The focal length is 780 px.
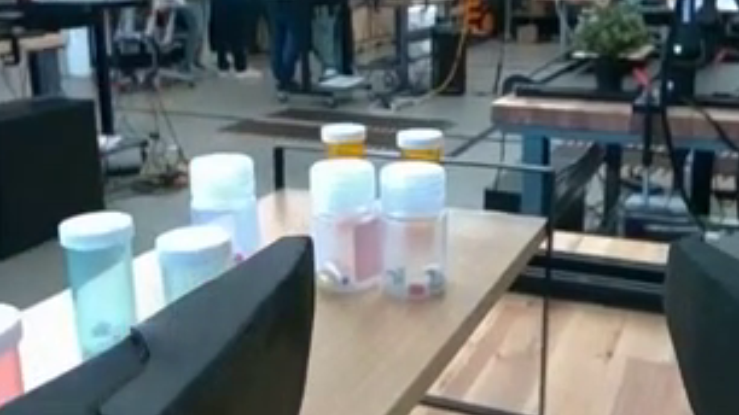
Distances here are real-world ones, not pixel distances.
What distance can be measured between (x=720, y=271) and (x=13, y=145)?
3212 millimetres

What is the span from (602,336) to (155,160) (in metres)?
3.798

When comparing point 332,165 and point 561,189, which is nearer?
point 332,165

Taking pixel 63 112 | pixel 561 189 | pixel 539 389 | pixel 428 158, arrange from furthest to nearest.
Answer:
pixel 63 112 → pixel 561 189 → pixel 539 389 → pixel 428 158

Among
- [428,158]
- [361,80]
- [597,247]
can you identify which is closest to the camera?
[428,158]

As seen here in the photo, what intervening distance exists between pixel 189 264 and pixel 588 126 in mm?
1541

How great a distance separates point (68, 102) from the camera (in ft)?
10.609

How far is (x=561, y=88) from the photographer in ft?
6.094

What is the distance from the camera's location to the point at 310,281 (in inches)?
4.05

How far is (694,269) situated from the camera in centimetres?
9.7

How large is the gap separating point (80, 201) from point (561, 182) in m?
2.073

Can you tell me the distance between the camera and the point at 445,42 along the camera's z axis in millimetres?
5120

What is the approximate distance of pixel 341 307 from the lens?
381mm

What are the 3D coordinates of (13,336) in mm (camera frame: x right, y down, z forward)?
(-101, 36, 234)

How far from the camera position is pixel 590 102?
174.6 cm

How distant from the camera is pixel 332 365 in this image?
1.085 ft

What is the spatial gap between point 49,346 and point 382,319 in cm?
14.4

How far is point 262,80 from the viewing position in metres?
5.718

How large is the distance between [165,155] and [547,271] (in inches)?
144.96

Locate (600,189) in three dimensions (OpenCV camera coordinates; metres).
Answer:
(0.837, -0.066, 2.784)

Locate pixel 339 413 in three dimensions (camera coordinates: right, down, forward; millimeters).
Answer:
(-10, 75, 295)

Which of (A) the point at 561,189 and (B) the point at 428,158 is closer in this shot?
(B) the point at 428,158

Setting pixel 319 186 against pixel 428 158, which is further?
pixel 428 158
